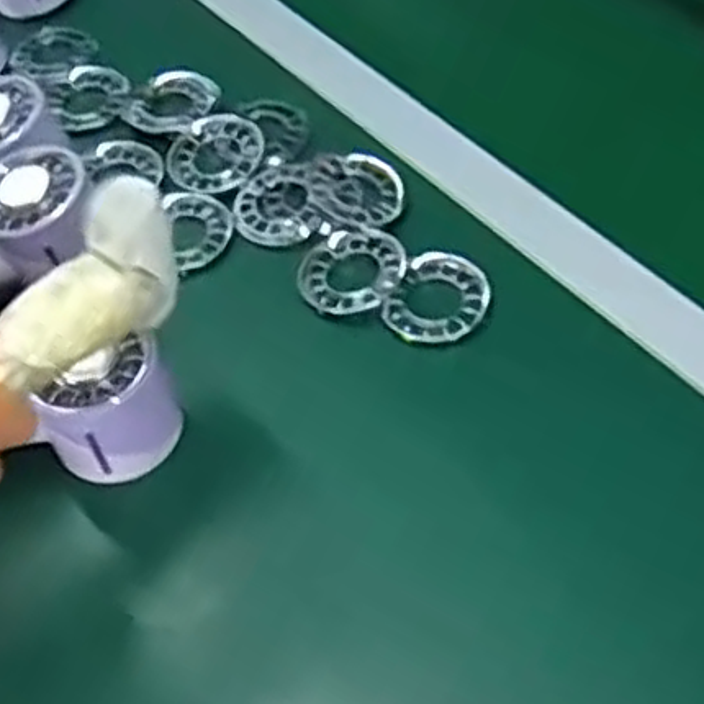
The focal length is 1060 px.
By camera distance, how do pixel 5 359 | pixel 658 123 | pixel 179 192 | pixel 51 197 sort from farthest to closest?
pixel 658 123 > pixel 179 192 > pixel 51 197 > pixel 5 359

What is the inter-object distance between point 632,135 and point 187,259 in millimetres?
664

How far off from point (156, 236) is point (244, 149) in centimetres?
20.0

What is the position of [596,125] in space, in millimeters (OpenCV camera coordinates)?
(262, -243, 1131)

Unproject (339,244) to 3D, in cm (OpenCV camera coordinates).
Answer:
(-0.7, -5.9, 58.5)

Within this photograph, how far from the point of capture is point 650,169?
110.6cm

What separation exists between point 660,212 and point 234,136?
24.28 inches

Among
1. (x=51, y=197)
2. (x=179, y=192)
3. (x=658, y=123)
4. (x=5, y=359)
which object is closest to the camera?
(x=5, y=359)

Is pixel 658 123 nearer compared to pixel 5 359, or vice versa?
pixel 5 359

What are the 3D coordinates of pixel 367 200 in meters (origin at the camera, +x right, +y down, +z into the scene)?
(0.009, -0.087, 0.606)

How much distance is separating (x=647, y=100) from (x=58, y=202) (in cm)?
72.9

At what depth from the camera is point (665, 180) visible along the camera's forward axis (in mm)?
1102

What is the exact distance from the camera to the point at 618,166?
3.683 ft

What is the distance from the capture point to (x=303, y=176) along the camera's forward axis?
24.04 inches

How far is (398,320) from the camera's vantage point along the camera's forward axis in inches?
21.86

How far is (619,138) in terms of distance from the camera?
43.90 inches

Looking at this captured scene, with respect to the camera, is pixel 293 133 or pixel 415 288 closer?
pixel 415 288

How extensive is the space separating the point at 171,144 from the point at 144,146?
16 millimetres

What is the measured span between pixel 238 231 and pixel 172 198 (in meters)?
0.05

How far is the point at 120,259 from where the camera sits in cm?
44.0

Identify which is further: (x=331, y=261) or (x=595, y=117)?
(x=595, y=117)

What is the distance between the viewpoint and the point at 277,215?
0.60 meters

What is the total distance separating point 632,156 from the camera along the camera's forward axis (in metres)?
1.11
